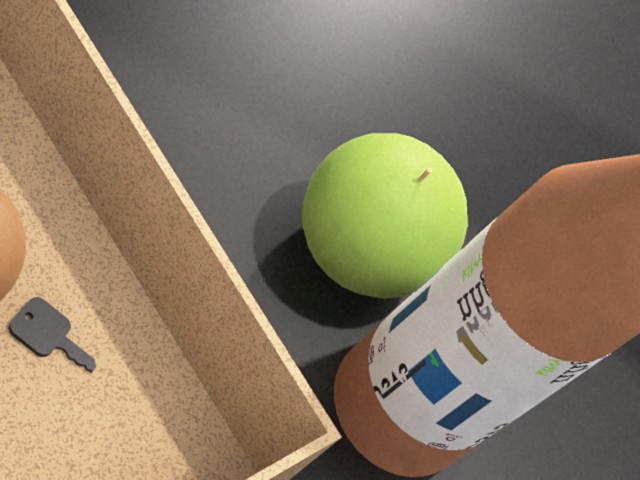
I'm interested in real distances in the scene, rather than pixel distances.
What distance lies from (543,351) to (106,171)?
22.9cm

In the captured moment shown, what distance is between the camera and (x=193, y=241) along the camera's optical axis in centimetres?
73.7

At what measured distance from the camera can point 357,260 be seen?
792 mm

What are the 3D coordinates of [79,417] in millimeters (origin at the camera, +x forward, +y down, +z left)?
(744, 81, 110)

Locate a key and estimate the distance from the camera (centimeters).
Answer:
(47, 332), 75.2 centimeters

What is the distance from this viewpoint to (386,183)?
2.581 ft

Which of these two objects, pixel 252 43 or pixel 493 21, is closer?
pixel 252 43

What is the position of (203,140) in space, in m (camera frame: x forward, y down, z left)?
(0.846, -0.052, 0.060)

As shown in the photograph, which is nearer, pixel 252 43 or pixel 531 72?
pixel 252 43

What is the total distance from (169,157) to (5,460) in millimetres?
189

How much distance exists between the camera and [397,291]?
0.807m

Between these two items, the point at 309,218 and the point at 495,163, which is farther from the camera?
the point at 495,163

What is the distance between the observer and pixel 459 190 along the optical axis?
0.810m

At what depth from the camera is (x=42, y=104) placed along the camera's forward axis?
31.39 inches

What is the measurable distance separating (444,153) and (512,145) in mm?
48

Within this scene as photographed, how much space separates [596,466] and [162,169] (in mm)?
291

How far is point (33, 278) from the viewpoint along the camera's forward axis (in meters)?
0.766

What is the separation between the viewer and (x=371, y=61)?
3.014ft
